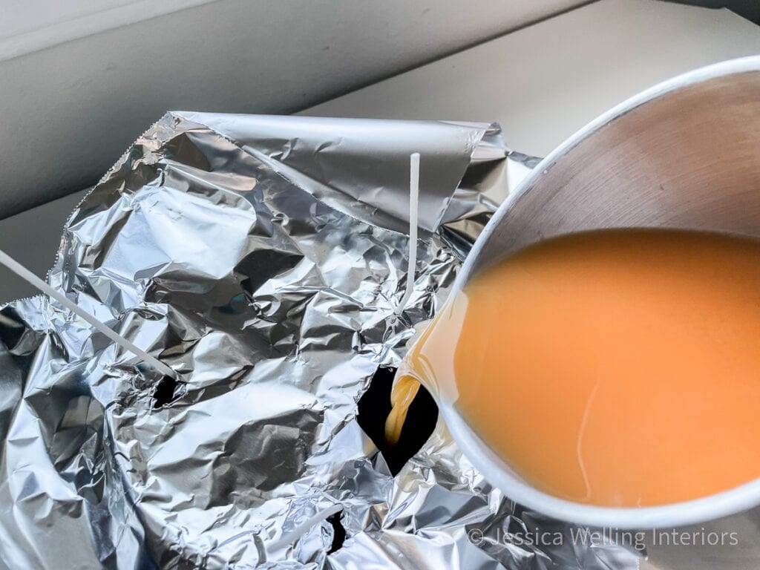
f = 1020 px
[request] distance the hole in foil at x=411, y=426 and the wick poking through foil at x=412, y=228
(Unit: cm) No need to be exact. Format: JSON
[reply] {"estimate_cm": 7}
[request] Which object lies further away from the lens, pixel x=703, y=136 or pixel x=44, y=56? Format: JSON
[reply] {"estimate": "pixel x=44, y=56"}
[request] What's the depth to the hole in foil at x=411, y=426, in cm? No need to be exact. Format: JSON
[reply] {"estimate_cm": 36}
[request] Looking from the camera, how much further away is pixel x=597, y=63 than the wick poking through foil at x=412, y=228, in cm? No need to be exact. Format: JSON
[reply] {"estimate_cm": 10}
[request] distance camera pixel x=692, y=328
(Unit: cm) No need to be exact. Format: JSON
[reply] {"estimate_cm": 34}
